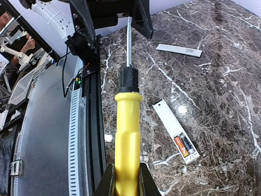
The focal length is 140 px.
- Please tell me the depth of the cover seen at column 179, row 50 as seen from the camera. (Unit: centimetres) Use a full sentence.
- The camera's distance to the cover seen at column 179, row 50 comes out to 39.1 cm.
- For this image, determine the depth of the screwdriver seen at column 127, row 122. (Unit: centimetres) Use a full sentence.
- By my estimate, the screwdriver seen at column 127, row 122 is 8.6 cm from the camera.
- How far off is point column 91, row 69 from whoever took this picture, in centimetres? Use a full sentence.
- Along the camera's viewing axis, point column 91, row 69 is 51.6 cm out.
- Say the depth of point column 57, row 160. (Unit: centimetres) Use a full sentence.
- The distance between the lens and point column 57, row 160 is 36.6 cm.
- Estimate the distance between the camera and point column 104, row 94. (Unit: centimetres) Use a full sentence.
- From the viewpoint of this photo, point column 104, row 94 is 42.8 cm away.
- Distance of point column 228, row 178 from the lens, in centimetres? Use a full sentence.
- Point column 228, row 178 appears at a camera distance of 18.3 cm.
- State how much farther from the camera point column 90, row 61 is than point column 121, row 152. (Unit: centimetres) Use a full sentence.
- Relative to point column 121, row 152, point column 90, row 61 is further back by 46.1 cm.
